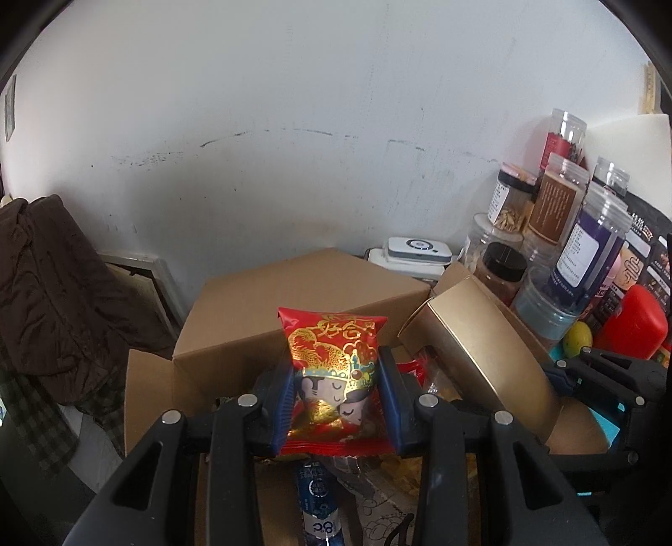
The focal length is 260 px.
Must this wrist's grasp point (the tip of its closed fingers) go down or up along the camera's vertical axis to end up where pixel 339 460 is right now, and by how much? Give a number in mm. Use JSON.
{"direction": "down", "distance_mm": 75}

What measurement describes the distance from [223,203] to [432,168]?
361mm

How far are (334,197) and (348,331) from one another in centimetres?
32.1

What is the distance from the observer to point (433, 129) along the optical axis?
0.290m

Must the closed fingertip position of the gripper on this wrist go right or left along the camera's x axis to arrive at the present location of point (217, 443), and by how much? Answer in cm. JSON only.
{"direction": "left", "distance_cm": 3.2}

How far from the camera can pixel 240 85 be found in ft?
0.935

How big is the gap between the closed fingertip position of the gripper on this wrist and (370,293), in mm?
110

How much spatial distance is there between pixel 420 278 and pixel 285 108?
0.317 m

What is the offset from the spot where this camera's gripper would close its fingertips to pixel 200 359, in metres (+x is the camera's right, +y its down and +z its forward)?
(-0.102, 0.022, 0.041)

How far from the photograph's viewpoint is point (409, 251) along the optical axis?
0.359 meters

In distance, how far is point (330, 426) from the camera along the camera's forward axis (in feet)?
0.297

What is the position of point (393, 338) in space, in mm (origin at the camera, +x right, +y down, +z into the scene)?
(61, 56, 261)

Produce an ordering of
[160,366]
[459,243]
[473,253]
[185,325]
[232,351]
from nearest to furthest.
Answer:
[160,366] → [232,351] → [185,325] → [473,253] → [459,243]

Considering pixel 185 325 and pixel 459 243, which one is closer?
pixel 185 325

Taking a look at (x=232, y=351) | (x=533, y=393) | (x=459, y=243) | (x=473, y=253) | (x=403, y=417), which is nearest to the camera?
(x=403, y=417)

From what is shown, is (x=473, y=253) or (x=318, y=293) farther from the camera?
(x=473, y=253)

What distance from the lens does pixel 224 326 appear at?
7.88 inches

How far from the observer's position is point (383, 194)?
0.370 meters

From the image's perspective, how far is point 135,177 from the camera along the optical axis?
1.347 ft

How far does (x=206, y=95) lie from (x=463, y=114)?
0.393 metres

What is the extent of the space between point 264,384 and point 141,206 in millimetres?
607

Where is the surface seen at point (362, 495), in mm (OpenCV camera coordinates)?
(19, 150, 137)

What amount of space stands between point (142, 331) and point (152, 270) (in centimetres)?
16.9

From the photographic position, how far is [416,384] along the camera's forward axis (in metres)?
0.089

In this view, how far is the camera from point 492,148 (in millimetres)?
281

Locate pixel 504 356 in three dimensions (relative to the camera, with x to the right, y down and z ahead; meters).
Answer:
(0.085, 0.036, 0.105)

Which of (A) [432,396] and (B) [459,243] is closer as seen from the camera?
(A) [432,396]
